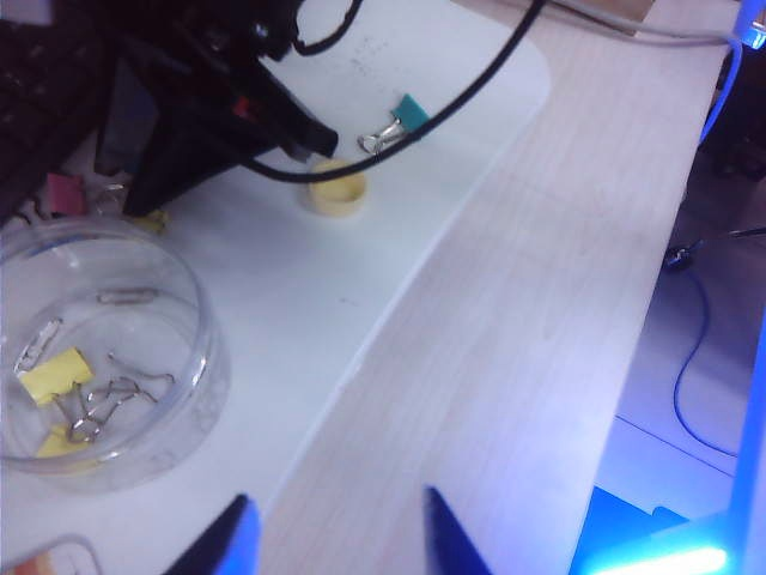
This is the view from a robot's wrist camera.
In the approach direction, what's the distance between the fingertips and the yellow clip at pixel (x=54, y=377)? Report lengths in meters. 0.134m
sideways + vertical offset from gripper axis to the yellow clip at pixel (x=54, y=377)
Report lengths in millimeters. 148mm left, 79mm down
